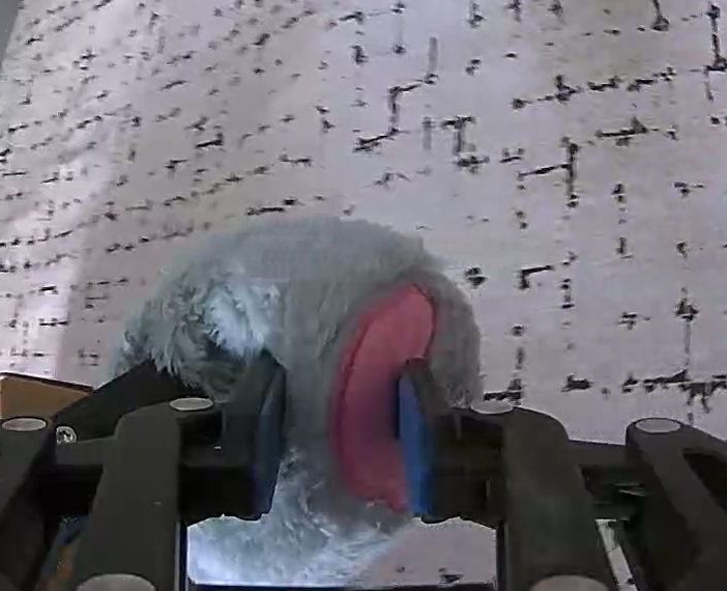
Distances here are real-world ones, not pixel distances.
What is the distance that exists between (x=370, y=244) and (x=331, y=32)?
0.25 metres

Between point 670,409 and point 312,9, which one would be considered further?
point 312,9

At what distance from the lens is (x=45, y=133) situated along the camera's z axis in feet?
1.86

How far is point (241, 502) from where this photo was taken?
0.10m

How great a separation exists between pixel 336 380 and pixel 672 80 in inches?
7.36

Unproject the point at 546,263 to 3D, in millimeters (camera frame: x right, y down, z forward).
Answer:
(64, -10, 264)

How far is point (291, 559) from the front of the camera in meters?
0.14

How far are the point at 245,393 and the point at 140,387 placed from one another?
33 mm

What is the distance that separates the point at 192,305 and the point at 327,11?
0.880ft

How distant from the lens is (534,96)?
28.2 centimetres

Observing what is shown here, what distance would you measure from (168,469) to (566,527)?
4.2 cm

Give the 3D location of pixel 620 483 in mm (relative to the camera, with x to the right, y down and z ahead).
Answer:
(30, 23, 87)

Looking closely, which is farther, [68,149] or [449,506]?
[68,149]

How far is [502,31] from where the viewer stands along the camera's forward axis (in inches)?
11.67

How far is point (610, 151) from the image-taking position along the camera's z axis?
0.26 meters

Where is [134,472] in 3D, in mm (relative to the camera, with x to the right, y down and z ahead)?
(-25, 20, 80)

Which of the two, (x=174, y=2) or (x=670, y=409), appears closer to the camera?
(x=670, y=409)

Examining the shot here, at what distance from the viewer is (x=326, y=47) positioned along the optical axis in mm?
362

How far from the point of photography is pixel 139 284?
1.404 feet

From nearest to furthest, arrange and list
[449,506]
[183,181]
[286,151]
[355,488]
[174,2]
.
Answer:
1. [449,506]
2. [355,488]
3. [286,151]
4. [183,181]
5. [174,2]

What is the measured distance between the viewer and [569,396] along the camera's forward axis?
248 millimetres

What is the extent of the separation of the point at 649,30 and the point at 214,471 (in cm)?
23.6

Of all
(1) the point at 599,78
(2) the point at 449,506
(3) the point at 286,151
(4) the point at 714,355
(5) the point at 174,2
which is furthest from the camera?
(5) the point at 174,2
